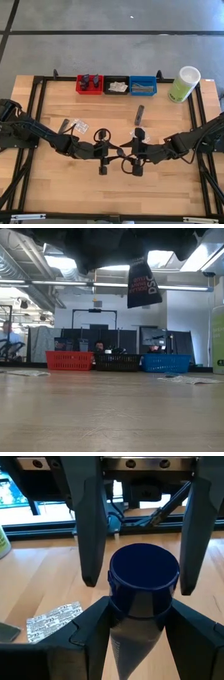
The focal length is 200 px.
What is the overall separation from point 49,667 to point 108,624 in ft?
0.188

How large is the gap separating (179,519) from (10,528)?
0.485m

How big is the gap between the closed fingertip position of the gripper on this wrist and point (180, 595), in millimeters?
256

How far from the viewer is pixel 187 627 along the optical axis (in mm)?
76

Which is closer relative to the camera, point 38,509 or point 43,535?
point 43,535

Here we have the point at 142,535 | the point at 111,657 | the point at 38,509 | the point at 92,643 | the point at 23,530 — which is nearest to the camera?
the point at 92,643

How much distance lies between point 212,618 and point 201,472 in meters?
0.261

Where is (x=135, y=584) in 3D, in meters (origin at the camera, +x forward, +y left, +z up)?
(0.076, -0.009, -0.006)

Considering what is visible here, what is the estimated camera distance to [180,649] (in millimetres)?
82

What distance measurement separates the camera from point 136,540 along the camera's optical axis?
507mm

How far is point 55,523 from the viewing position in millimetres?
590

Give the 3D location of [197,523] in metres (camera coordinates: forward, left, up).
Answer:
(0.089, -0.038, 0.020)

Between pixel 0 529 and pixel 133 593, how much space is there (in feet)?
1.689

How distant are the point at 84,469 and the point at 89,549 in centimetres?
4.3

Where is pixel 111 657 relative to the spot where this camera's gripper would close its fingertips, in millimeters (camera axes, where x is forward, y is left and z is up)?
(159, 14, -100)

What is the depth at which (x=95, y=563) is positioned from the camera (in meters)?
0.093

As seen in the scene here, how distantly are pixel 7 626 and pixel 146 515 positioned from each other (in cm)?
46.5

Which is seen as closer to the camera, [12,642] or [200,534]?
[200,534]

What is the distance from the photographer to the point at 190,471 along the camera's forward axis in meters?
0.122

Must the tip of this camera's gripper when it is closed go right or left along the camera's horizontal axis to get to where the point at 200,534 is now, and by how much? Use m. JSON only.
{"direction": "right", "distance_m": 0.026}

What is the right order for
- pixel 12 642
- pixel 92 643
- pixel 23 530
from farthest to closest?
pixel 23 530
pixel 12 642
pixel 92 643

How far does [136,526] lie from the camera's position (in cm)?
51.8

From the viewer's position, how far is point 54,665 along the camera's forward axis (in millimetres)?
37

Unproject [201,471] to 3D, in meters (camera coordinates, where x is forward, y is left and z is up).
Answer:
(0.094, -0.043, 0.046)

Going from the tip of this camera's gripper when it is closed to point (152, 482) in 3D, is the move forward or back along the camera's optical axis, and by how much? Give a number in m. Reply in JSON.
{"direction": "forward", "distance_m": 0.023}

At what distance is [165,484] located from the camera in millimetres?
135
